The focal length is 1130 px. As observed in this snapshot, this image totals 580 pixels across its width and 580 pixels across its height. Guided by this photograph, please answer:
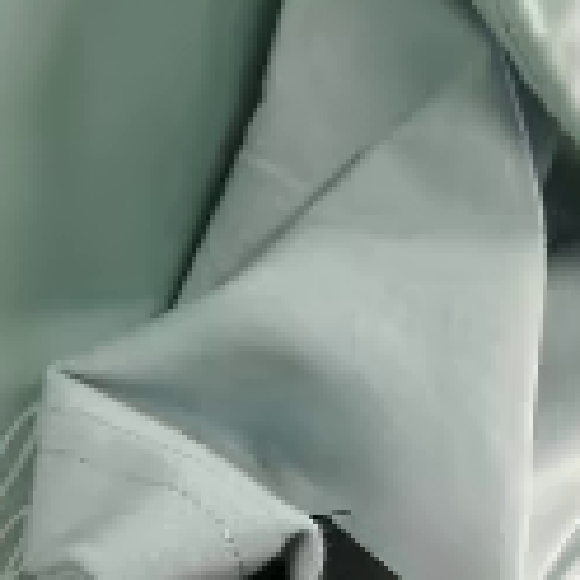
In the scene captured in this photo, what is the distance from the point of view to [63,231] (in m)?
0.174

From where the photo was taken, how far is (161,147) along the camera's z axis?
18.6 cm

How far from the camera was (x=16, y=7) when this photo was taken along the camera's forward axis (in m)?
0.153

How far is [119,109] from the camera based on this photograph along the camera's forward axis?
17.5cm

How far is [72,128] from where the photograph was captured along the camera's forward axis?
16.8 cm

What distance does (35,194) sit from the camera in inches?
6.55

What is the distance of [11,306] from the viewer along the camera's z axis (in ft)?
0.557

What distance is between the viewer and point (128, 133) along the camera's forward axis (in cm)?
17.9

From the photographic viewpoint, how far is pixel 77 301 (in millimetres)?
182
